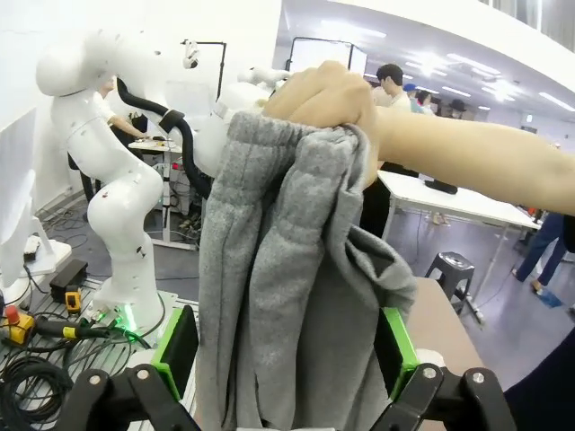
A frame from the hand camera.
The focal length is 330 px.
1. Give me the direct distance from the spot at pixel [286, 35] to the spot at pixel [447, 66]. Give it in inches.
Around 119.0 in
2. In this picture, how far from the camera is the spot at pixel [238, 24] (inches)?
Around 129.1 in
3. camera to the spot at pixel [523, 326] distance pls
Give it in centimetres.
Around 209.3 cm
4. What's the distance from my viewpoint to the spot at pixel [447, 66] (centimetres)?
Around 502.1 cm
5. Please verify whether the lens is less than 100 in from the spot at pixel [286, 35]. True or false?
False
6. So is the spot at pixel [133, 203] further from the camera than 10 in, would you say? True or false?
True
